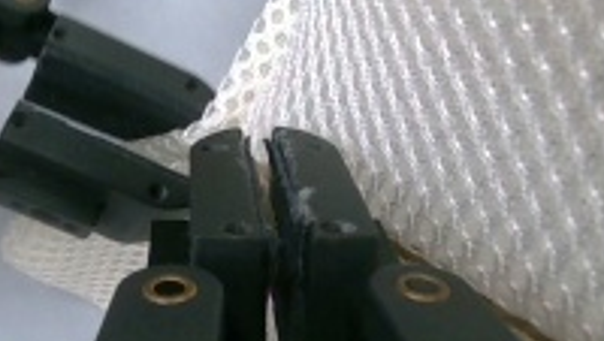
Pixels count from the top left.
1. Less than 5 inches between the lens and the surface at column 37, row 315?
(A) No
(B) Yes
A
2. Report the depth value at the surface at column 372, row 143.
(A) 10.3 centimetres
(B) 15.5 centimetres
A
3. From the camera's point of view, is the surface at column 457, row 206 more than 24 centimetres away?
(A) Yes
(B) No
B
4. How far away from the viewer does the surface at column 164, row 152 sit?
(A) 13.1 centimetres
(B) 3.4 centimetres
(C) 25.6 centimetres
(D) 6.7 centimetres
A
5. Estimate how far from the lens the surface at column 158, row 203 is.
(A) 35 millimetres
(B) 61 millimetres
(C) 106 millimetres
C
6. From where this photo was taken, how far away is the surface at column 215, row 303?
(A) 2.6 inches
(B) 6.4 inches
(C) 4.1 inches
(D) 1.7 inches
A
